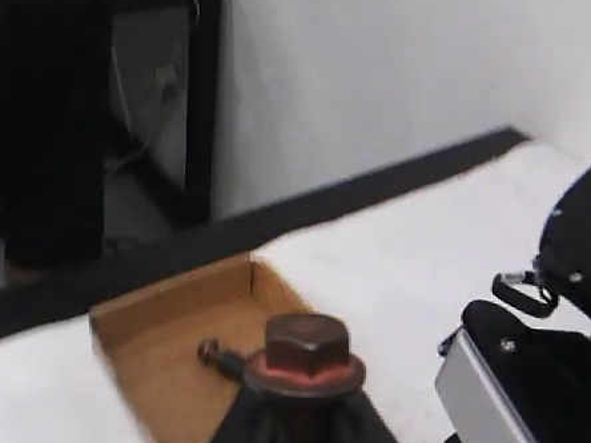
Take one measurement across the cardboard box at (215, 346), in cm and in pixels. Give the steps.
True size ≈ 16.2 cm
Endpoints: (125, 400), (298, 298)
Size in pixels = √((298 - 125)² + (400 - 298)²) = 201 px
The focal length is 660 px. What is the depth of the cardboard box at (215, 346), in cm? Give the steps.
Depth = focal length × true size / size in pixels = 660 × 16.2 / 201 = 53.2 cm
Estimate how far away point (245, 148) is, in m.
1.609
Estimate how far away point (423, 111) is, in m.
1.088
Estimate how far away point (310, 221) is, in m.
0.726
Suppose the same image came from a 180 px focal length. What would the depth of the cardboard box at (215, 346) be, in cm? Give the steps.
Depth = focal length × true size / size in pixels = 180 × 16.2 / 201 = 14.5 cm
